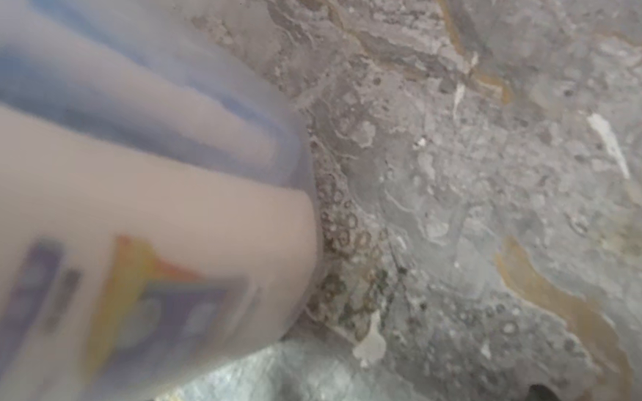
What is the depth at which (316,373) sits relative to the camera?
121 millimetres

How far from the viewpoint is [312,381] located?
0.398ft

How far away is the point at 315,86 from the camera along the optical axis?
12.8 cm

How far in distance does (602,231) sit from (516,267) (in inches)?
0.73

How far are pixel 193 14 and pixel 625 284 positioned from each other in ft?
0.429

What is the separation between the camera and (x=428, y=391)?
0.364 feet

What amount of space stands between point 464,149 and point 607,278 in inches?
1.49

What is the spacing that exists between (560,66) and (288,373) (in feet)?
0.302

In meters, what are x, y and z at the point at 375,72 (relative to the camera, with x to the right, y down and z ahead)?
(0.014, -0.031, 0.122)

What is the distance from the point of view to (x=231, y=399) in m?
0.129

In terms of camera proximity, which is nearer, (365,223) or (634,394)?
(634,394)

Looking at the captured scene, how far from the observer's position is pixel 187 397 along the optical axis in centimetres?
13.4

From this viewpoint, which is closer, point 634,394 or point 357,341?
point 634,394

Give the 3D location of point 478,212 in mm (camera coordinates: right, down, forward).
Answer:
(35, 2, 109)

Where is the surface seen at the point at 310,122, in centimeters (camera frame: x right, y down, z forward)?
(-0.3, -1.9, 12.8)

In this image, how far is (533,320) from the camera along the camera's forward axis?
10.4 centimetres

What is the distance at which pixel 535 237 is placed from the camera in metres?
0.105

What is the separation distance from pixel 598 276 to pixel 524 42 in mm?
50

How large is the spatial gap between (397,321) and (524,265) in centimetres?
3.1

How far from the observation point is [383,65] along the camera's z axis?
12.2 cm
